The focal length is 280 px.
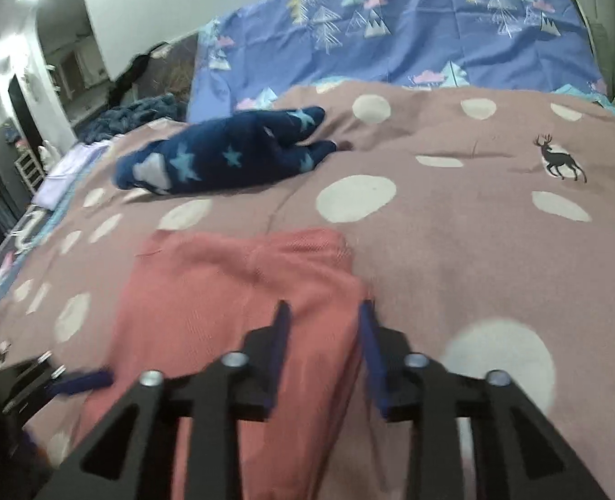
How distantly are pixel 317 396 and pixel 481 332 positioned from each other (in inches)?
3.68

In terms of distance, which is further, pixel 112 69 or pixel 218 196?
pixel 112 69

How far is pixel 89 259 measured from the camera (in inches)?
11.44

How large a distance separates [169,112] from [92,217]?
26.30 inches

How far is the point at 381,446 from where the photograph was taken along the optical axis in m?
0.102

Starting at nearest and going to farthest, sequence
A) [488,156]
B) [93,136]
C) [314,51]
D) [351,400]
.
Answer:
[351,400] < [488,156] < [314,51] < [93,136]

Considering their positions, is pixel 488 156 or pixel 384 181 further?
pixel 488 156

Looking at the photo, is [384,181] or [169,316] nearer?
[169,316]

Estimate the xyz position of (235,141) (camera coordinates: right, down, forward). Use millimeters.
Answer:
(-84, -123, 295)

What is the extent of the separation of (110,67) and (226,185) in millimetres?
1925

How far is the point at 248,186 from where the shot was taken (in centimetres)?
32.3

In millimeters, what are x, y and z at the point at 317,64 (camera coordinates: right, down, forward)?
(23, -591, 746)

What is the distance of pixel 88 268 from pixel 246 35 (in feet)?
3.172

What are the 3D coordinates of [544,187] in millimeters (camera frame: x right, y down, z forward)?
(245, -61, 205)

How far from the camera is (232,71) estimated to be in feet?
2.800

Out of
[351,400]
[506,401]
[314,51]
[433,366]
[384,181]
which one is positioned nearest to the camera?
[506,401]

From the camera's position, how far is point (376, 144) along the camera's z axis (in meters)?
0.410

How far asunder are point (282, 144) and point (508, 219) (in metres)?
0.253

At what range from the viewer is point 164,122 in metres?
0.725

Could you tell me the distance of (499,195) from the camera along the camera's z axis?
197mm

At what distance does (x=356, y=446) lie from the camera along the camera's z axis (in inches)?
4.16

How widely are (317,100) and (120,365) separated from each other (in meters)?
0.553

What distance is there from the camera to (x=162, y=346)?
6.80 inches
